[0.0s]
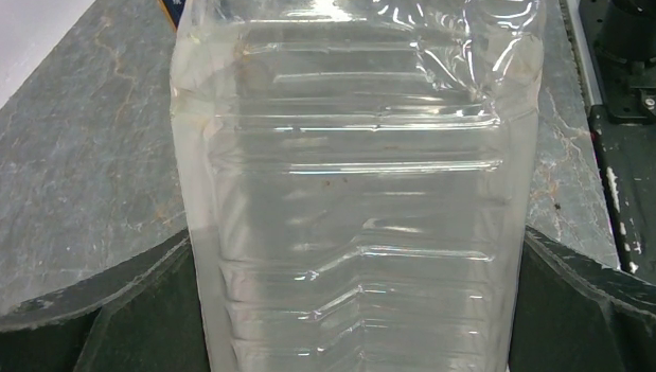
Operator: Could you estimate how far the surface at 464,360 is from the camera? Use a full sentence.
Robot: The camera is separated from the surface at 464,360 by 10.4 centimeters.
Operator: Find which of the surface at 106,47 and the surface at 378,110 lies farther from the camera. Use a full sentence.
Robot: Given the surface at 106,47 and the surface at 378,110, the farther one from the lens is the surface at 106,47.
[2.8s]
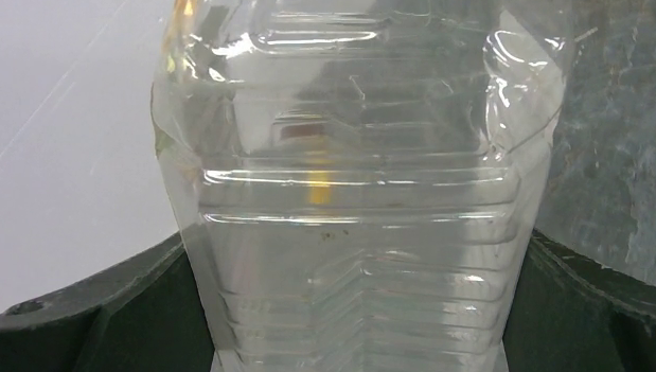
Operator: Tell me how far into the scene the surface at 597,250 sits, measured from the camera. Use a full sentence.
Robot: Measured from the camera, the surface at 597,250 is 29.7 centimeters away.
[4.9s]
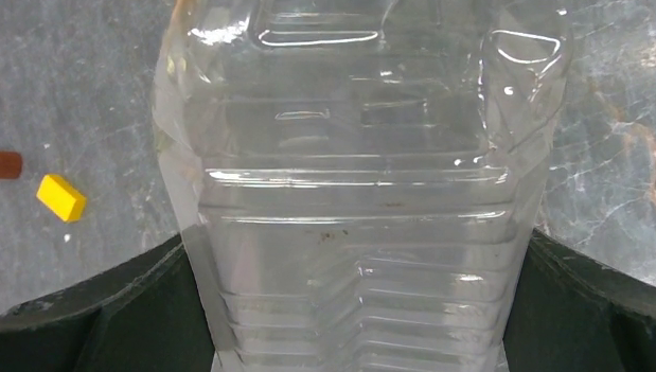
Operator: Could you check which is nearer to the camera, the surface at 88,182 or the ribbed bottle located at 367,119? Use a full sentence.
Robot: The surface at 88,182 and the ribbed bottle located at 367,119 differ in depth, and the closer of them is the ribbed bottle located at 367,119.
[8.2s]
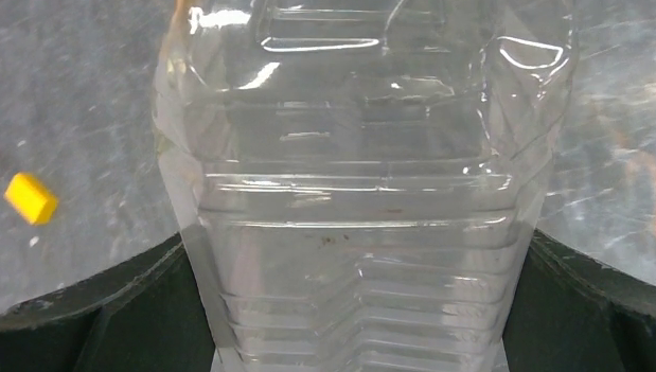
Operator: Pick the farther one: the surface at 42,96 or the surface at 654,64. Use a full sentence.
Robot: Of the surface at 42,96 and the surface at 654,64, the more remote from the camera is the surface at 42,96.
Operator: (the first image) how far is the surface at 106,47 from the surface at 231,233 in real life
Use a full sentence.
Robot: Taking depth into account, the surface at 231,233 and the surface at 106,47 are 66.9 centimeters apart.
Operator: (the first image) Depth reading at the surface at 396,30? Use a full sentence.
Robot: The surface at 396,30 has a depth from the camera of 8.1 centimeters.
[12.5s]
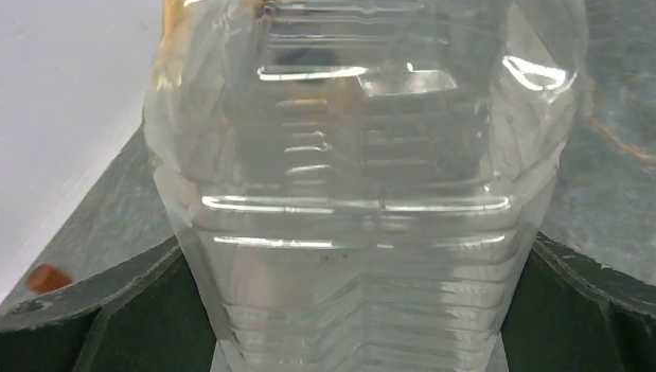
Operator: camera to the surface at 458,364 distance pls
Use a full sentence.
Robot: Seen from the camera, the surface at 458,364 lies at a depth of 10.4 centimeters.
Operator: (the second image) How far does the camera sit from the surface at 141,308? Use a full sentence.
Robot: The surface at 141,308 lies at roughly 8.9 centimeters from the camera.
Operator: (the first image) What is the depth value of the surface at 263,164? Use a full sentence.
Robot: Looking through the camera, the surface at 263,164 is about 8.9 centimeters away.
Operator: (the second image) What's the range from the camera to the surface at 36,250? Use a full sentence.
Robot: Relative to the camera, the surface at 36,250 sits at a depth of 57.2 centimeters.
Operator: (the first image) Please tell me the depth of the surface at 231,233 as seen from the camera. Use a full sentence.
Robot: The estimated depth of the surface at 231,233 from the camera is 9.6 centimeters.
